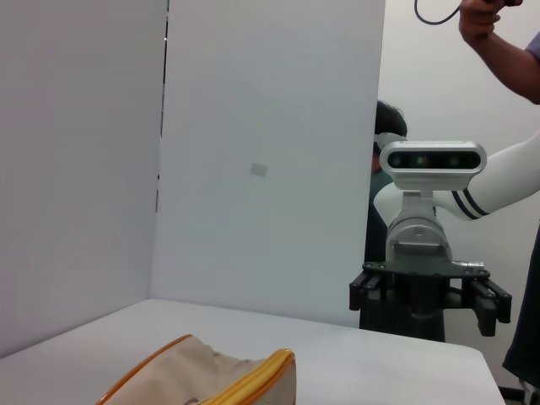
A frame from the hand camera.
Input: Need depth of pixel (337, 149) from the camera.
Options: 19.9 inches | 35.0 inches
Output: 35.0 inches
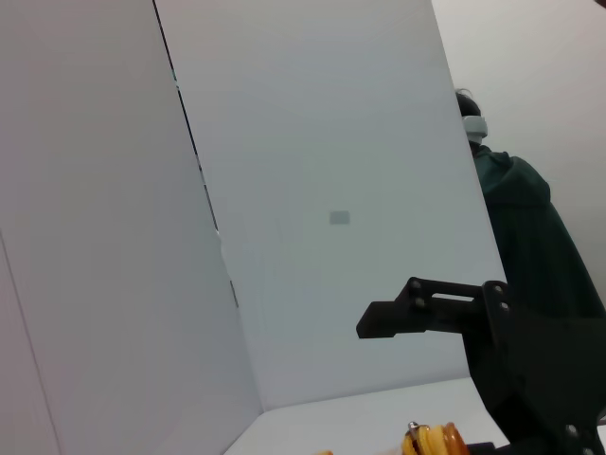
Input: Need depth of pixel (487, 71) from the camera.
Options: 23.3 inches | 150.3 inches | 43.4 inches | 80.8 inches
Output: 80.8 inches
